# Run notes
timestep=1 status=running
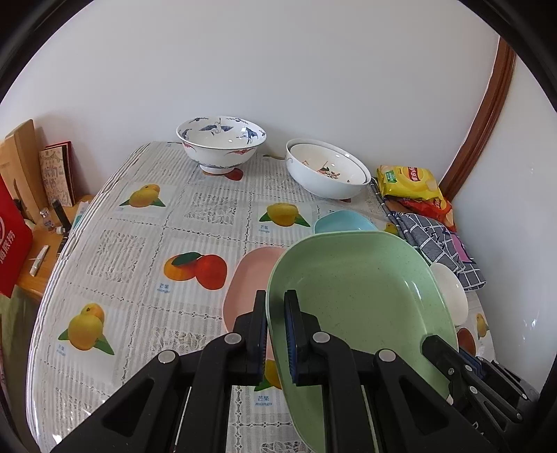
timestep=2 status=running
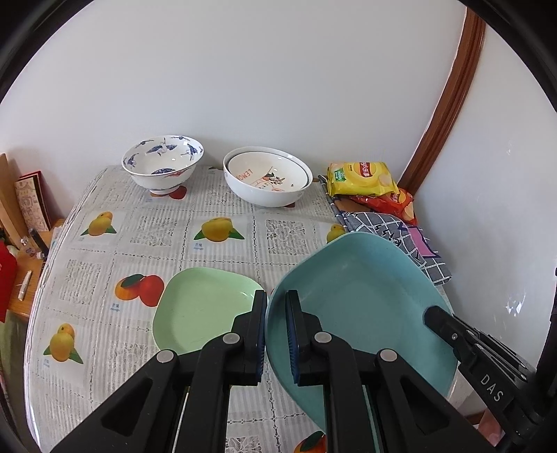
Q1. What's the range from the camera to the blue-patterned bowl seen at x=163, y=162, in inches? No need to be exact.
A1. roughly 17 in

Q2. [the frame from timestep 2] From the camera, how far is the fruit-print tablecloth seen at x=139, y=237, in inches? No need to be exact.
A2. roughly 13 in

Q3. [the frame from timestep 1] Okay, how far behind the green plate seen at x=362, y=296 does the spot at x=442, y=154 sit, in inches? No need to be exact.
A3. roughly 14 in

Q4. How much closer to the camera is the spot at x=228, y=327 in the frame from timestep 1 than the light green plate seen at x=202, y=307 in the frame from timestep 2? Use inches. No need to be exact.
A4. 3 in

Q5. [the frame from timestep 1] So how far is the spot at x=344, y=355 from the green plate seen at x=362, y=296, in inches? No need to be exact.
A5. roughly 3 in

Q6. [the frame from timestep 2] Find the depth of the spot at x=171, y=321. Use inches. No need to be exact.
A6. roughly 10 in

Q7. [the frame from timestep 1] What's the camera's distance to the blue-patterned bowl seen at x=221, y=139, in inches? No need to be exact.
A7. roughly 17 in

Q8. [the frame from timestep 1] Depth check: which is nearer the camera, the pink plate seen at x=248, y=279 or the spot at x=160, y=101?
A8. the pink plate seen at x=248, y=279

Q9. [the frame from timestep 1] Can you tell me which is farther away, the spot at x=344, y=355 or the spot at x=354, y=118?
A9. the spot at x=354, y=118

